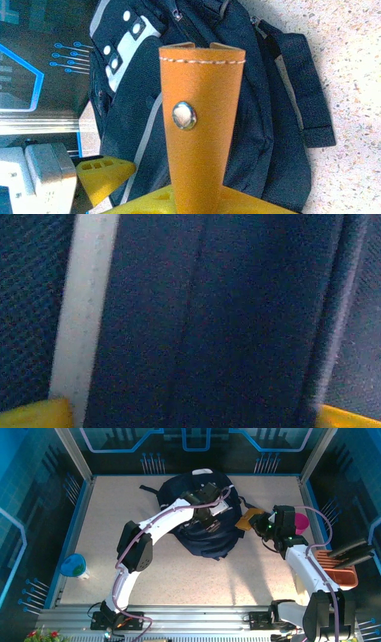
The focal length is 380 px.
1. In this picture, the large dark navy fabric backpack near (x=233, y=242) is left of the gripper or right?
right
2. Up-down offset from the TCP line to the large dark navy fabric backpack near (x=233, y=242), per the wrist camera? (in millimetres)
38 millimetres up
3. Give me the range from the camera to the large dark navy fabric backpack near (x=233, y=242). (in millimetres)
95 millimetres
